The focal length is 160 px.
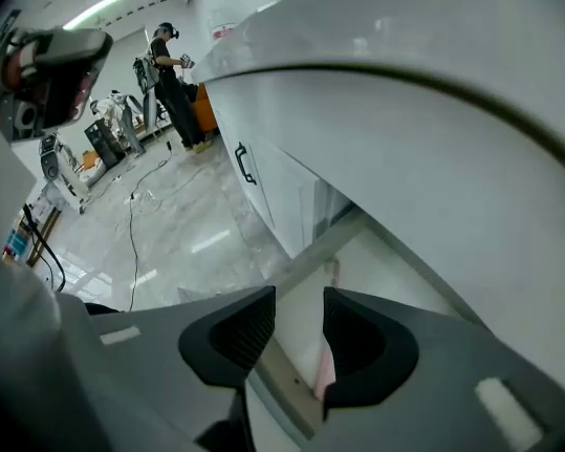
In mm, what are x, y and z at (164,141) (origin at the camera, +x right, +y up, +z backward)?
(-2082, 1401, -2207)

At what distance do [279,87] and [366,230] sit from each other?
22.0cm

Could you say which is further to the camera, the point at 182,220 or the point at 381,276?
the point at 182,220

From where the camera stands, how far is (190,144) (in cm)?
169.9

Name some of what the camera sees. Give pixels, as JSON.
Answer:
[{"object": "pale pink strip", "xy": [323, 368]}]

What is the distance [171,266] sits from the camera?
0.837 meters

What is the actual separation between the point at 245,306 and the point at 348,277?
180mm

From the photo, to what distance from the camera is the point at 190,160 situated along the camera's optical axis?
1555mm

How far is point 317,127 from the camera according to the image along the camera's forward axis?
110 millimetres

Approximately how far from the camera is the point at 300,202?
224mm

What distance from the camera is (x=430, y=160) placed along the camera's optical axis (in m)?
0.052

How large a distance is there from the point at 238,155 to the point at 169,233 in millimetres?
919

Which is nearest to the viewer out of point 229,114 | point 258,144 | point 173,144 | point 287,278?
point 287,278

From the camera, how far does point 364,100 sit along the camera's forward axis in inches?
2.42

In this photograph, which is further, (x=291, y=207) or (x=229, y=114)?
(x=229, y=114)

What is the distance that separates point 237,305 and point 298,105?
0.149 meters

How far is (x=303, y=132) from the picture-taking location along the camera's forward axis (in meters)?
0.130

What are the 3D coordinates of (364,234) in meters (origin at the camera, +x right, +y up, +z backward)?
(0.125, -0.015, -0.225)
